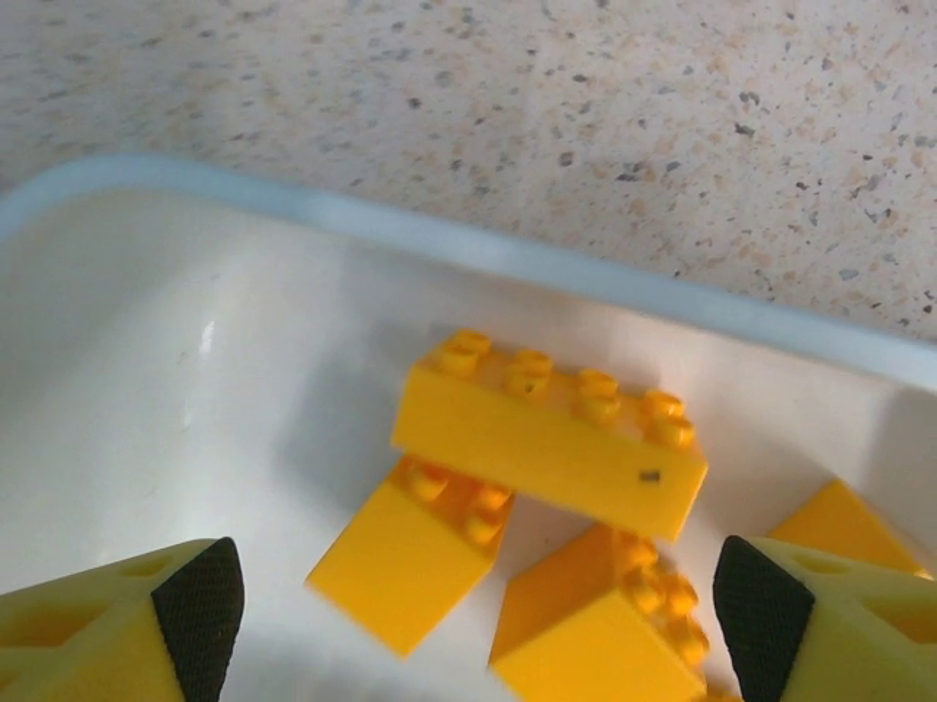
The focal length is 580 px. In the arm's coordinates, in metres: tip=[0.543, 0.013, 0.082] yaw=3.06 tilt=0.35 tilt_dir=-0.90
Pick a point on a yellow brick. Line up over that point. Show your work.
Yellow brick: at (593, 449)
Where the gripper would land: (512, 490)
Error right in the image: about 0.016 m
Error up in the image: about 0.010 m
Image right, in the arm's axes = (cos(yaw), sin(yaw)) = (cos(3.06), sin(3.06)) = (-0.997, 0.082)
Image up, in the arm's axes = (-sin(yaw), cos(yaw)) = (-0.082, -0.997)
Move = error right * image right + error up * image up = 0.016 * (-0.997, 0.082) + 0.010 * (-0.082, -0.997) = (-0.017, -0.009) m
Goal = tip + move = (0.543, 0.013) + (-0.017, -0.009) = (0.526, 0.004) m
Distance to move = sqrt((-0.017)^2 + (-0.009)^2) = 0.019 m
Already lined up (within 0.02 m)? 0.019 < 0.02, so yes
